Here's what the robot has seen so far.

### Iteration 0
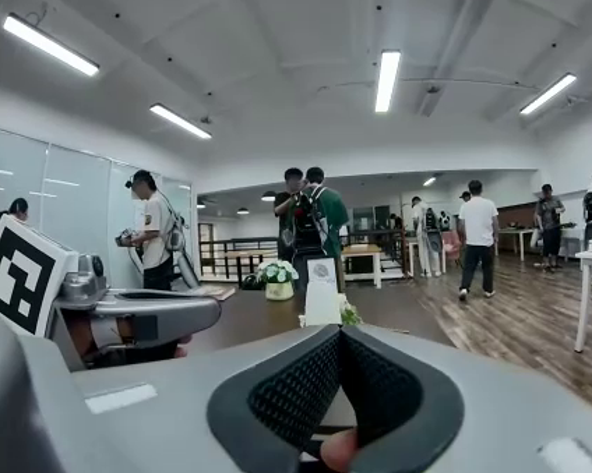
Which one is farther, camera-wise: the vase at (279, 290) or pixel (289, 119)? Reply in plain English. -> Probably pixel (289, 119).
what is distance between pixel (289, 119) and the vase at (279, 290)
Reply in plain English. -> That's roughly 4.12 metres.
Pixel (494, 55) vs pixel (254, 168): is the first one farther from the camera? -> No
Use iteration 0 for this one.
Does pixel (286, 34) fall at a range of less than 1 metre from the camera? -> No

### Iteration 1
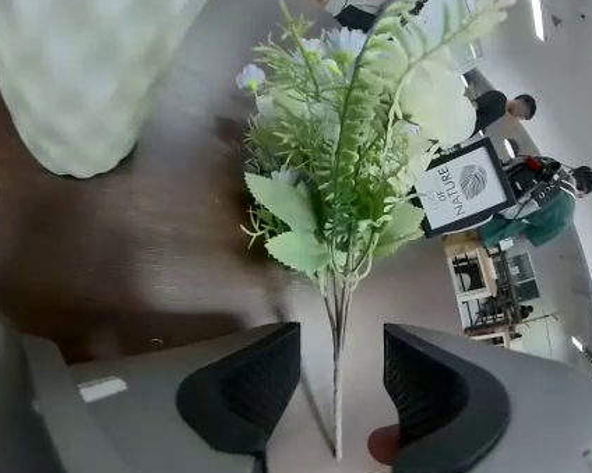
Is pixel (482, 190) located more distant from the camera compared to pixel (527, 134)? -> No
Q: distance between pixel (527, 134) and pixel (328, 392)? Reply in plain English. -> Looks like 4.24 metres.
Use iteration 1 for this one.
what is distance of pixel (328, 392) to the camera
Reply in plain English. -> That's 0.14 metres.

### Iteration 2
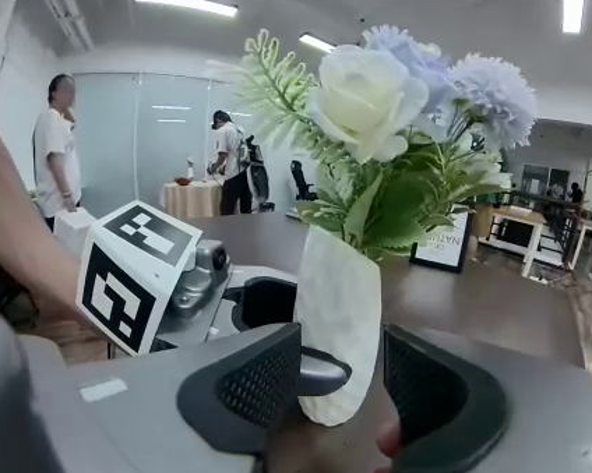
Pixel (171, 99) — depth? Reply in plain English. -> That's 2.60 metres.
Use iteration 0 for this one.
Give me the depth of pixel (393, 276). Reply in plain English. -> I'd say 3.66 metres.
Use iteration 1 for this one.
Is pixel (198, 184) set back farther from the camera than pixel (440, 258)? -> No
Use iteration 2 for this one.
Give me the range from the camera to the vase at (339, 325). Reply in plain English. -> Its depth is about 0.13 metres.
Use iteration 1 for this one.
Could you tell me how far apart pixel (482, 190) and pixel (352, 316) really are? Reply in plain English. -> ~0.38 metres
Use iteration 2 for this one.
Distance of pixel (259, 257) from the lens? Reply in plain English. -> It's 0.58 metres away.
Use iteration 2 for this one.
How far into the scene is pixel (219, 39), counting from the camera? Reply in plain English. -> Estimated at 2.55 metres.
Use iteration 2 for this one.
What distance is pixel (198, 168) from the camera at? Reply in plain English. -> Roughly 3.10 metres from the viewpoint.
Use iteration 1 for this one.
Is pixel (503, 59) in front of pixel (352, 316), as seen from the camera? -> No
